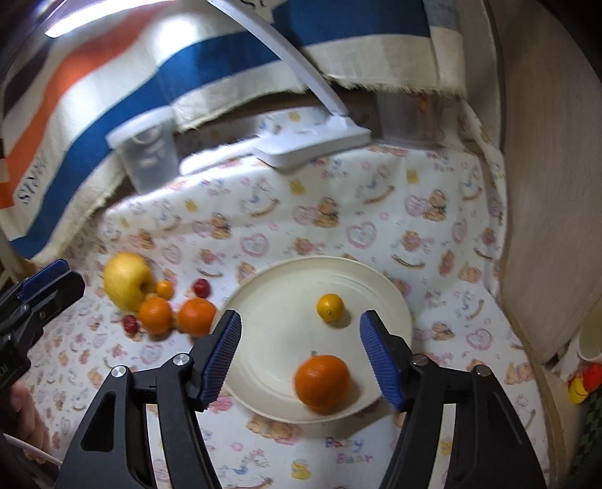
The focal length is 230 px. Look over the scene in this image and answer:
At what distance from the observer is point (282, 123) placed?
0.301 meters

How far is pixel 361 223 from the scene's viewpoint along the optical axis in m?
0.264

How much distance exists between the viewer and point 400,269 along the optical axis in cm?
25.8

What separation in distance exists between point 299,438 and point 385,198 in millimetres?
257

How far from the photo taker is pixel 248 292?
26.8 cm

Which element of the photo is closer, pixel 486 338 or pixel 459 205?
pixel 486 338

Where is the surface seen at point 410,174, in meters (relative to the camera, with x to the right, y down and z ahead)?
(0.122, -0.089, 0.228)

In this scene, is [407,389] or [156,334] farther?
[156,334]

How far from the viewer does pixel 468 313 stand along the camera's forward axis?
0.755 feet

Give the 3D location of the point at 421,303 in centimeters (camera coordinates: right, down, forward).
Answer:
(14.7, 6.1, 25.1)

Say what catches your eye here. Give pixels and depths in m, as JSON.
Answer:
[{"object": "small yellow citrus", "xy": [330, 307], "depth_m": 0.223}, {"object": "white plate", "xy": [263, 286], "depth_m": 0.278}]

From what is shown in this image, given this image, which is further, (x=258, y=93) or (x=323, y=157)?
(x=258, y=93)

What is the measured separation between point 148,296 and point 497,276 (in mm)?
482

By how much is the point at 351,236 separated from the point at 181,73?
298 mm

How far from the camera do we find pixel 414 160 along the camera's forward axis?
0.221m

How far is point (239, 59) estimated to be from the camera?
218mm

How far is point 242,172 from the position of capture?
0.792 ft

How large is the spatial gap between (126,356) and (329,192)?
1.106 ft
